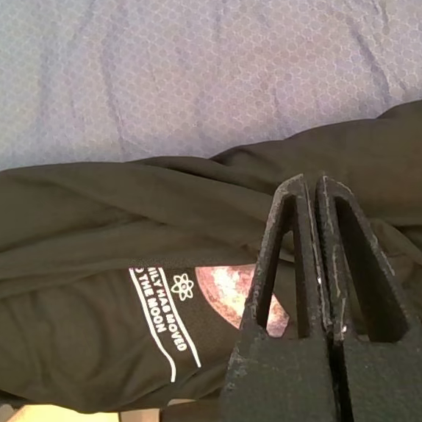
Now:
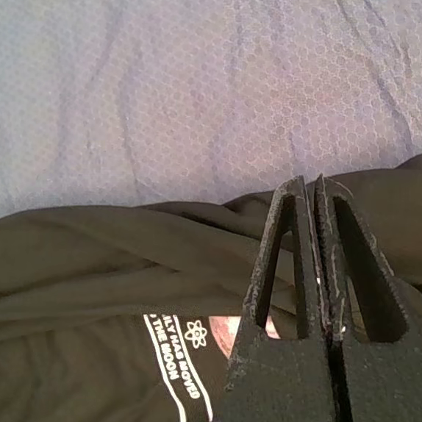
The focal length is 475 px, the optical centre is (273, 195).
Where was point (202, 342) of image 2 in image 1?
[189, 294]
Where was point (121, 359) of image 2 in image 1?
[108, 314]
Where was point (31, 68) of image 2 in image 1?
[11, 27]
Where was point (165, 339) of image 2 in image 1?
[152, 293]
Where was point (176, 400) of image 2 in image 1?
[163, 352]
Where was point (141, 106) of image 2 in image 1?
[125, 63]
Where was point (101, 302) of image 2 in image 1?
[88, 257]
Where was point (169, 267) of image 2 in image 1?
[157, 220]
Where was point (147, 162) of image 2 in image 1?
[132, 119]
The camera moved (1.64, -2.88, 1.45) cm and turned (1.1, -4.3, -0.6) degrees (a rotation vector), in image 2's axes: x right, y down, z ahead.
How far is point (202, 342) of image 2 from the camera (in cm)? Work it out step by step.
Same point in image 1: (189, 294)
Lens distortion: small
With the camera's turn undone = (189, 294) rotated by (-1.1, 4.3, 0.6) degrees = (224, 302)
Disparity in y = 302 - 342 = -40 px
Pixels from centre = 302 - 195 = 107 px
Depth = (focal length * move down - pixels from centre * move ahead) / disparity = (475 * (-2.88) - 107 * 1.45) / (-40) = (-1368 - 155.15) / (-40) = -1523.15 / (-40) = 38.1 cm
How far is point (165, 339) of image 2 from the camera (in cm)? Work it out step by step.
Same point in image 1: (152, 293)
Lens distortion: small
With the camera's turn undone = (152, 293) rotated by (-1.1, 4.3, 0.6) degrees = (188, 300)
Disparity in y = 300 - 339 = -39 px
Pixels from centre = 300 - 195 = 105 px
Depth = (focal length * move down - pixels from centre * move ahead) / disparity = (475 * (-2.88) - 105 * 1.45) / (-39) = (-1368 - 152.25) / (-39) = -1520.25 / (-39) = 39.0 cm
